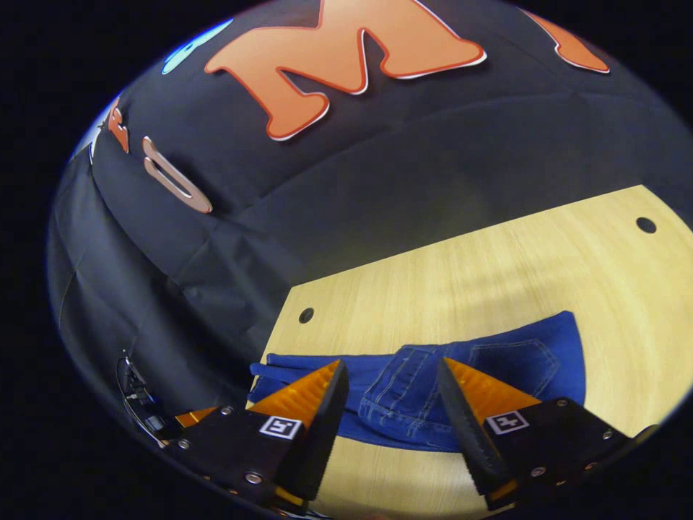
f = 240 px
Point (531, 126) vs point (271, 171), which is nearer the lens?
Point (531, 126).

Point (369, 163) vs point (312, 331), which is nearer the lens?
Point (369, 163).

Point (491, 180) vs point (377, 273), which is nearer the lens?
Point (491, 180).

